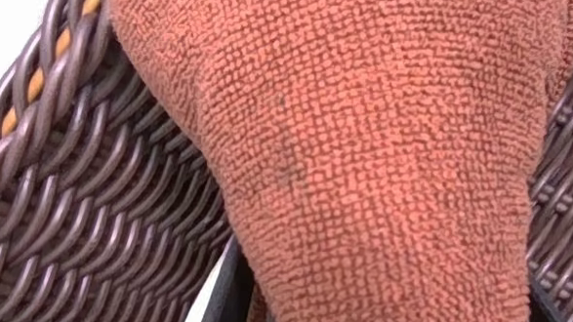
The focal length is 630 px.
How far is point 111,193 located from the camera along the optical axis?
0.526 feet

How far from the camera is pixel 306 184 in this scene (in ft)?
0.247

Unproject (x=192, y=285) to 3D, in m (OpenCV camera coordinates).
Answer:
(-0.029, 0.040, 0.199)

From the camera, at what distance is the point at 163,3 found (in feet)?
0.306

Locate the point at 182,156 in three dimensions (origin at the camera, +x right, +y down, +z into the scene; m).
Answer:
(-0.028, -0.001, 0.172)

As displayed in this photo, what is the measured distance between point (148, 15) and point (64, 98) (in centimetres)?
5.3

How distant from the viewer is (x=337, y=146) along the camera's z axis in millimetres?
74

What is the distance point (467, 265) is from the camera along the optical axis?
72 mm

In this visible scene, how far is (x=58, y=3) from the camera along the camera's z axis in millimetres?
142

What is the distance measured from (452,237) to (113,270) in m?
0.123

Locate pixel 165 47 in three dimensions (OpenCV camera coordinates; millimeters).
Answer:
(-17, -16, 94)

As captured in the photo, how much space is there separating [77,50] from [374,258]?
9.4 centimetres

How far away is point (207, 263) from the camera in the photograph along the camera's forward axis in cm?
20.0

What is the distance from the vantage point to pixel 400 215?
0.234 feet

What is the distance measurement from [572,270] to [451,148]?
134mm

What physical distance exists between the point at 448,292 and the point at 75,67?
100 mm

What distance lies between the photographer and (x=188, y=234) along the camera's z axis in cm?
18.8

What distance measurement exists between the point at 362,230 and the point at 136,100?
9.5 cm
